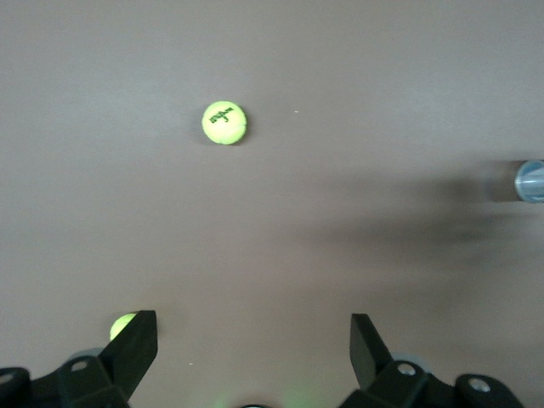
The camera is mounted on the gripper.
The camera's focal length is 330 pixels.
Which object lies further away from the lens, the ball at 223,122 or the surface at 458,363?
The surface at 458,363.
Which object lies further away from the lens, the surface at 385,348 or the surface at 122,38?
The surface at 122,38.
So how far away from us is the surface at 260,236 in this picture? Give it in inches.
Around 24.1 in.
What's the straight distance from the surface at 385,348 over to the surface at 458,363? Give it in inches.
Around 28.0 in.
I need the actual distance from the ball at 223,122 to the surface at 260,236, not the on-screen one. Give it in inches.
Around 8.6 in.
